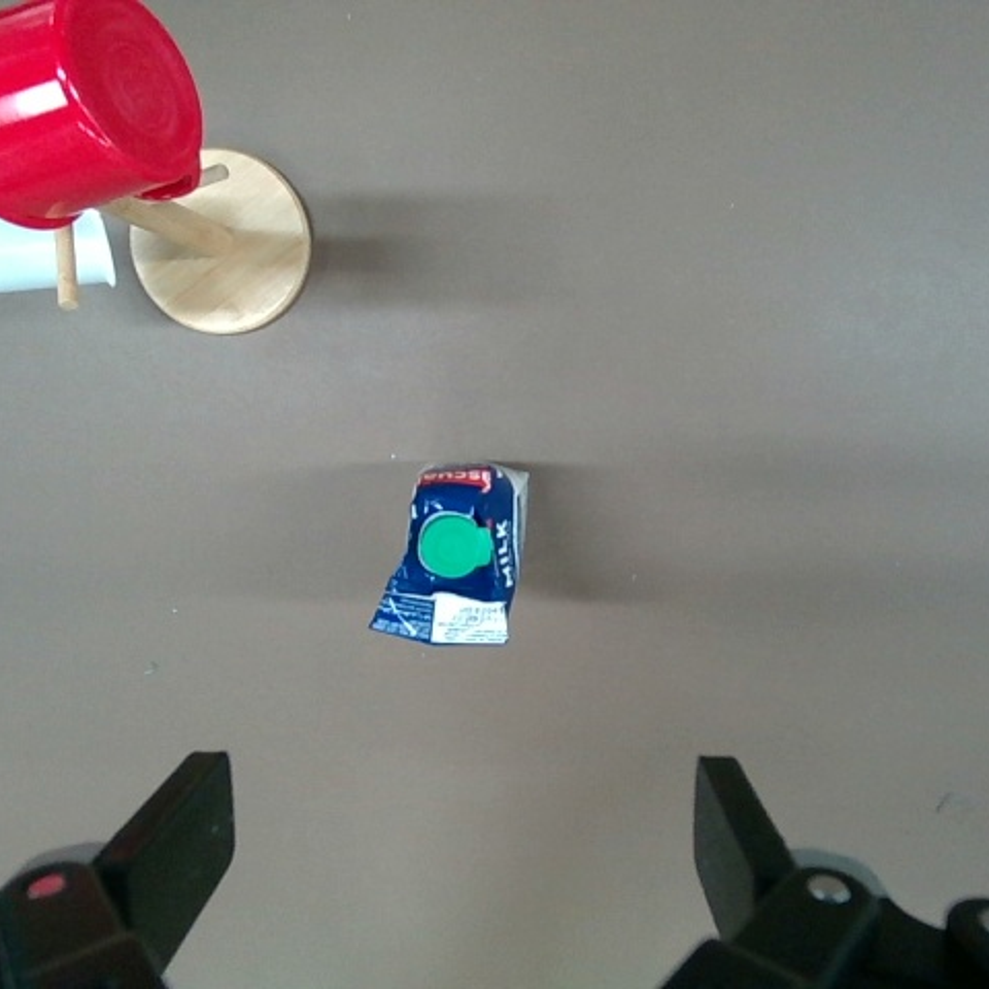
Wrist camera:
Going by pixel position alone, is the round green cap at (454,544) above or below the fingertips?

above

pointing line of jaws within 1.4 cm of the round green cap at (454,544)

nope

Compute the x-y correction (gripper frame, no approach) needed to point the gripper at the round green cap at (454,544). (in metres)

0.019 to the left; 0.021 up

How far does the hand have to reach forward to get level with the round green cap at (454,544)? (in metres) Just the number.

0.235

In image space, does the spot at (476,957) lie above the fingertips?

nope

